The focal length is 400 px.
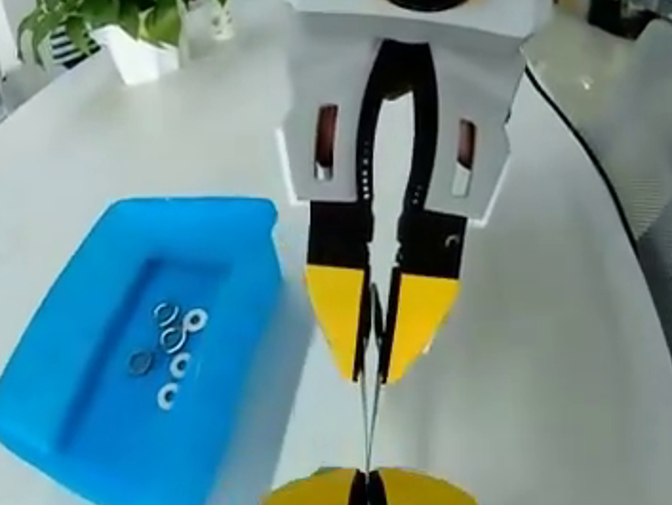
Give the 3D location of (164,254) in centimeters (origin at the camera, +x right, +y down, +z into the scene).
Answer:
(-11.6, 0.0, 25.6)

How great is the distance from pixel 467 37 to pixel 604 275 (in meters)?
0.186

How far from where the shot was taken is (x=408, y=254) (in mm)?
134

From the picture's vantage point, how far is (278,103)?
0.430 meters

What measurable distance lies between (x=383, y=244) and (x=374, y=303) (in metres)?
0.107

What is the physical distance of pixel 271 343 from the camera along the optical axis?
0.691ft

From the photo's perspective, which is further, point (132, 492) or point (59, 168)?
point (59, 168)

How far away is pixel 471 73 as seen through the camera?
0.399 ft

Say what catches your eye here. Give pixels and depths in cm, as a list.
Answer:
- tweezers [370, 403]: 18.0 cm
- container [75, 378]: 19.4 cm

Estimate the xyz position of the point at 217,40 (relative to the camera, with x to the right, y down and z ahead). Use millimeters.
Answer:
(-247, -438, 726)

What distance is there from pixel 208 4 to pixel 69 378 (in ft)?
2.207

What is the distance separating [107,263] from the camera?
8.95 inches

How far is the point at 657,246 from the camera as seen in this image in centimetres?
24.2

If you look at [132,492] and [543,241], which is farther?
[543,241]

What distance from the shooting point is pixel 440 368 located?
0.619 feet

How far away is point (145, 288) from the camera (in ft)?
0.811

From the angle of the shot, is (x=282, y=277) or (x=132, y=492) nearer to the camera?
(x=132, y=492)

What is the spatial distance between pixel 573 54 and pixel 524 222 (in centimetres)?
361.3
